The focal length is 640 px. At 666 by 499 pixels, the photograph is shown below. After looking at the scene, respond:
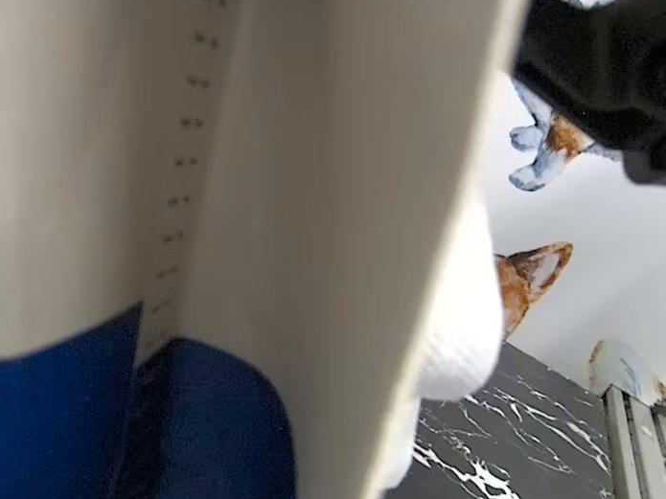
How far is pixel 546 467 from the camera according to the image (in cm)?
48.4

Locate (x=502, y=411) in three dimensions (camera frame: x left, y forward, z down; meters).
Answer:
(-0.134, 0.530, 0.124)

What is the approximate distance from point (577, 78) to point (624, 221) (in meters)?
0.586

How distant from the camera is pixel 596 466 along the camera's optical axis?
52.6 cm

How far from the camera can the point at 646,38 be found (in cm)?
11.1

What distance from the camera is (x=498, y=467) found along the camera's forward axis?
1.489 feet

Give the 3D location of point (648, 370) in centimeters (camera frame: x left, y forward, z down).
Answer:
(-31.1, 67.6, 11.6)

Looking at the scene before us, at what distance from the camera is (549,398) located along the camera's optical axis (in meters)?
0.591

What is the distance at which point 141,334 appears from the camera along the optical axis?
0.093 m

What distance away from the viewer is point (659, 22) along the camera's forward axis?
0.110 m

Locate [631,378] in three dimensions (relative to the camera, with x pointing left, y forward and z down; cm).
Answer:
(-29.7, 68.1, 12.5)

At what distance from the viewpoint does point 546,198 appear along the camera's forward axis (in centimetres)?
67.3

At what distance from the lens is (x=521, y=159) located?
67.3cm
